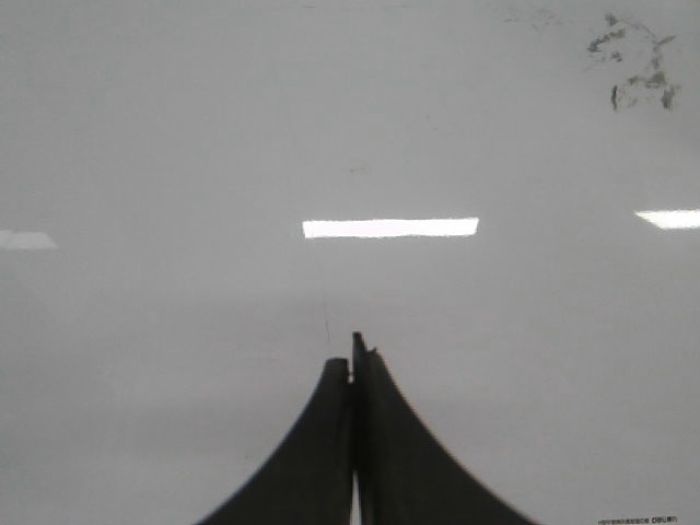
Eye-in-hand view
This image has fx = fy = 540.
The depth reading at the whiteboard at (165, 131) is 33.2 cm.
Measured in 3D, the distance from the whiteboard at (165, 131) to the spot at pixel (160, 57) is 4.6 cm.
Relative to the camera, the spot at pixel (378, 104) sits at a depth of 33.3 cm.
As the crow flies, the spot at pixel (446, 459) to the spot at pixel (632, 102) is 33.0 cm.
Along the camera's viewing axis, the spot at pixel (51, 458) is 32.8 cm out.
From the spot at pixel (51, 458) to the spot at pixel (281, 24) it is 29.9 cm.
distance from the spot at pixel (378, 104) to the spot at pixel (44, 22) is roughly 21.1 cm
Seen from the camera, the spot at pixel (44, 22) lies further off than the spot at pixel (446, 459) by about 25.7 cm.
